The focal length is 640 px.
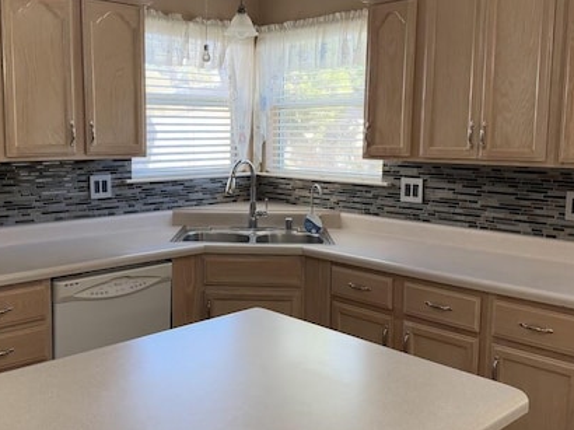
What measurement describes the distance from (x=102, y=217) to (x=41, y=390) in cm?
214

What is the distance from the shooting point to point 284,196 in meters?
4.06

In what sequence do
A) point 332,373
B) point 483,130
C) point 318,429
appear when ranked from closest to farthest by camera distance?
point 318,429 → point 332,373 → point 483,130

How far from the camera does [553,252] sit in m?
2.85

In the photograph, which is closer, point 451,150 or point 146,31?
point 451,150

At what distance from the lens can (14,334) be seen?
2.41 meters

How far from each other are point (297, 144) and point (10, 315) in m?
2.10

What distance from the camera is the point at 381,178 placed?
3.52 meters

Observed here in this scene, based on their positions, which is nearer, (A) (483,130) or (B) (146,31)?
(A) (483,130)

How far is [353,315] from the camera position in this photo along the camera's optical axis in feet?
9.50

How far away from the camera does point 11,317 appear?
239 cm

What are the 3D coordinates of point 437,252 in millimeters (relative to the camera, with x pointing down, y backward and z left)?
(171, -2975, -679)

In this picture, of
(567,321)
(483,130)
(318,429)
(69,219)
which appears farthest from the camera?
(69,219)

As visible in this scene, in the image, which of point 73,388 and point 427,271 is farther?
point 427,271

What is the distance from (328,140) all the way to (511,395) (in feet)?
8.43

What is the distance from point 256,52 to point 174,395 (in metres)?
3.08

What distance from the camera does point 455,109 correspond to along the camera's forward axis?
2.80 m

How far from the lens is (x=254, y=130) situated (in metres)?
4.08

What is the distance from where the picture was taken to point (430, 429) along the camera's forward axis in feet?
3.92

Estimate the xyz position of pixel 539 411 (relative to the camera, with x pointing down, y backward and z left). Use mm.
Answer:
(694, -2367, -890)

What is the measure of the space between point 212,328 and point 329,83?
90.8 inches

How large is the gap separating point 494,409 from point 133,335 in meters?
1.89

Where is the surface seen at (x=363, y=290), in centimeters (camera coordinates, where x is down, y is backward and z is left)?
(33, -284, -33)
